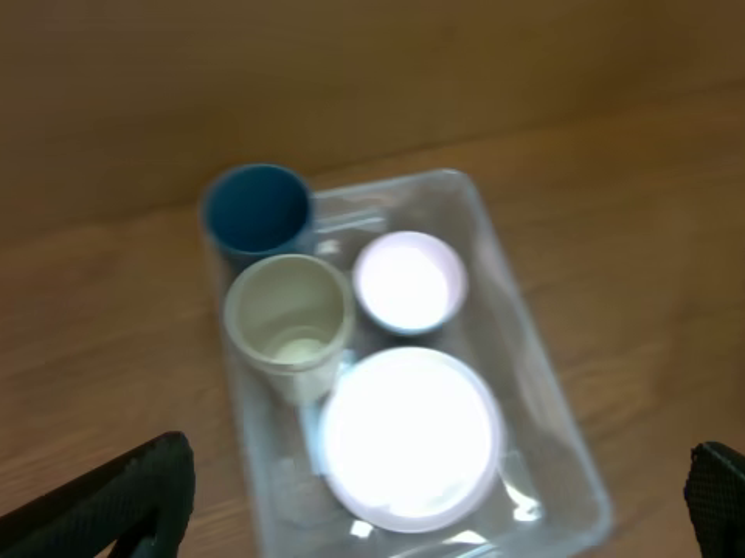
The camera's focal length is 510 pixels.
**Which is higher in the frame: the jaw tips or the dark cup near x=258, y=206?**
The dark cup near x=258, y=206

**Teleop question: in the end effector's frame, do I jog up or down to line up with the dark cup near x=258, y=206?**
Down

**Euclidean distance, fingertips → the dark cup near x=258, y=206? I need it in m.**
Approximately 0.429 meters

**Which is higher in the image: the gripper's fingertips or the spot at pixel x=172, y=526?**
The gripper's fingertips

